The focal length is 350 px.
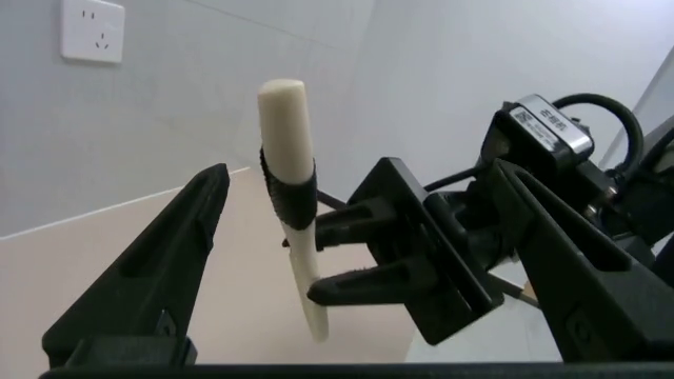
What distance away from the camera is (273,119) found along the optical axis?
104 mm

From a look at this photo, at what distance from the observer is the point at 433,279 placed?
0.203m

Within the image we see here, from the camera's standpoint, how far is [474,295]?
0.649ft

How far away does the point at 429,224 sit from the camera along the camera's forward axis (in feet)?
0.702

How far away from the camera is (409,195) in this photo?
226 millimetres

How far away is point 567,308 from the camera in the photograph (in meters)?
0.088

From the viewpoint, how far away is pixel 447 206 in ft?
0.712

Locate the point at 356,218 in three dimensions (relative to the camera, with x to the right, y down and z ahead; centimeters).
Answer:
(1.2, 1.6, 23.1)

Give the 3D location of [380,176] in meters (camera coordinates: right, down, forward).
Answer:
(0.031, -0.013, 0.249)

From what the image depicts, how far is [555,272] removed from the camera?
0.304 ft

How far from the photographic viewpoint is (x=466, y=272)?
0.662 feet
